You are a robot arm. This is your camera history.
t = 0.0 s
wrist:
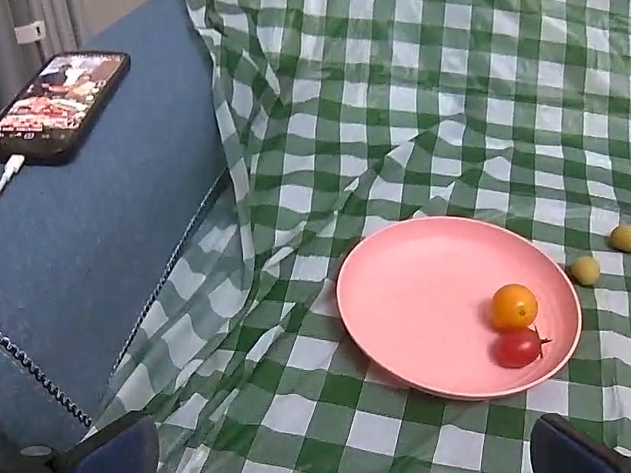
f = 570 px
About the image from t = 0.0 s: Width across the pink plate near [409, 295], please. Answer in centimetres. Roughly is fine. 20 centimeters
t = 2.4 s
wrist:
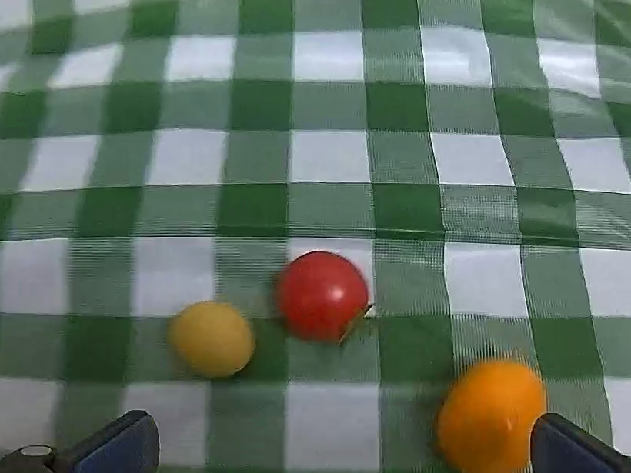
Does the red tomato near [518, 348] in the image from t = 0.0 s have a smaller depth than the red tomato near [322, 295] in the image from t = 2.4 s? no
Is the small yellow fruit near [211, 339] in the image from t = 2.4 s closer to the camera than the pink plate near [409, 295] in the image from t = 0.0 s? yes
